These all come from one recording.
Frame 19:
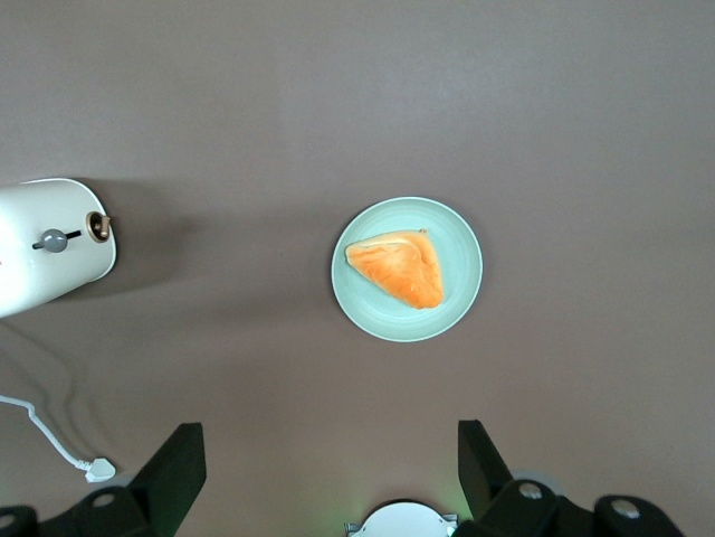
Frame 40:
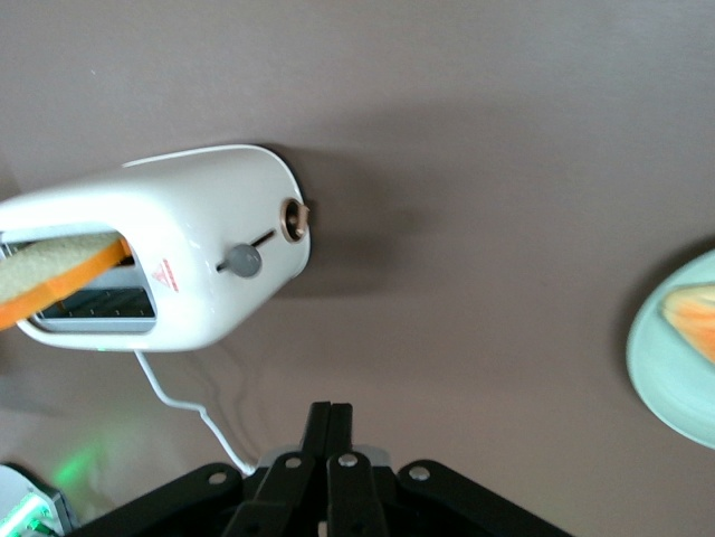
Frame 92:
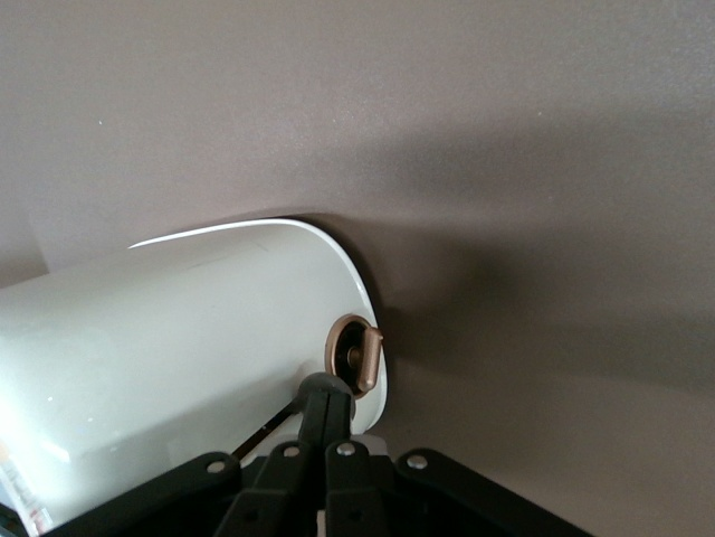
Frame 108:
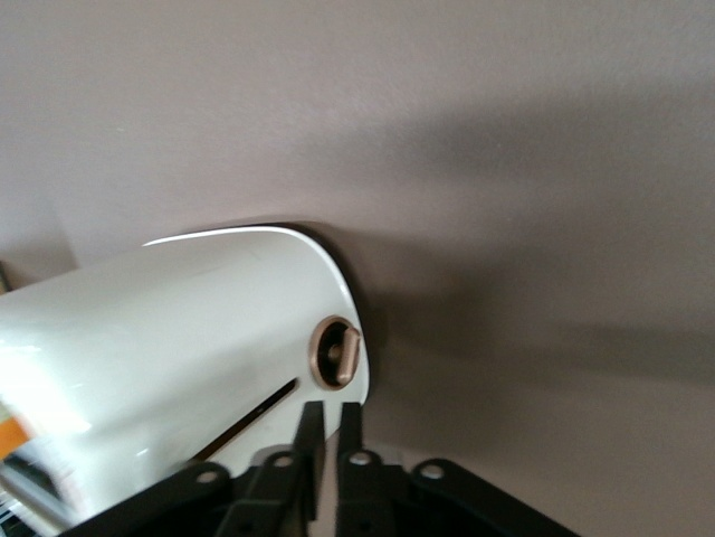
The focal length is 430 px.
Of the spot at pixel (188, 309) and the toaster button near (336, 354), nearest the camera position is the spot at pixel (188, 309).
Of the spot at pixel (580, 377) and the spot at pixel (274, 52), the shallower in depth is the spot at pixel (580, 377).
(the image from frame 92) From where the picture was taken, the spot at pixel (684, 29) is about 14.1 centimetres away.
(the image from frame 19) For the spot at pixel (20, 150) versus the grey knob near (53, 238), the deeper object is the spot at pixel (20, 150).
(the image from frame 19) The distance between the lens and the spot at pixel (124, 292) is 59.0 centimetres.
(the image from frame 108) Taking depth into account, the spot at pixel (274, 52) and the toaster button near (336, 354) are 16.9 centimetres apart.
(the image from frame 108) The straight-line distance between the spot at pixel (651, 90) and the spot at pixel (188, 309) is 19.8 centimetres.
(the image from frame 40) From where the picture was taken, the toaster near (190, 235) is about 27.3 centimetres away.
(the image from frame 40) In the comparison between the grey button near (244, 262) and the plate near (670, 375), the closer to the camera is the grey button.
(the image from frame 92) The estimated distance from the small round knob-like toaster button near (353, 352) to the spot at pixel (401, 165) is 9.1 centimetres.
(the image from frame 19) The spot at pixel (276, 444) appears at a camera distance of 65.9 centimetres.
